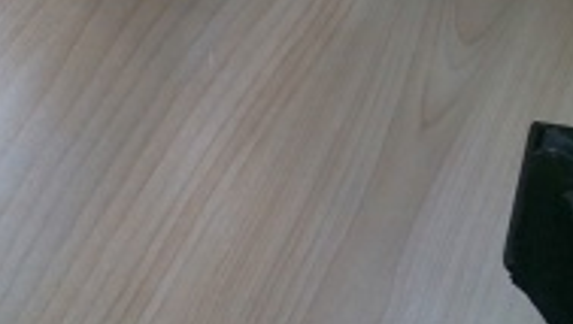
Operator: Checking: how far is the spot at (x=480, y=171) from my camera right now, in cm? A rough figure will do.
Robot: It's roughly 26 cm from the lens.
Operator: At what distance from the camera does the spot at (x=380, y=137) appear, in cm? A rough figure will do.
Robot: About 25 cm from the camera.
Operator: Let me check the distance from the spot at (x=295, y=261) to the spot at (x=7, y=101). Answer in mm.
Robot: Somewhere around 106 mm.
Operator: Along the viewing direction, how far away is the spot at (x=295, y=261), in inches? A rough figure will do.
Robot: Roughly 9 in.
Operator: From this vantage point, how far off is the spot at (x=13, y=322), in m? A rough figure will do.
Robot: Close to 0.18 m.
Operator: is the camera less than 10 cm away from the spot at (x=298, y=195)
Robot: no
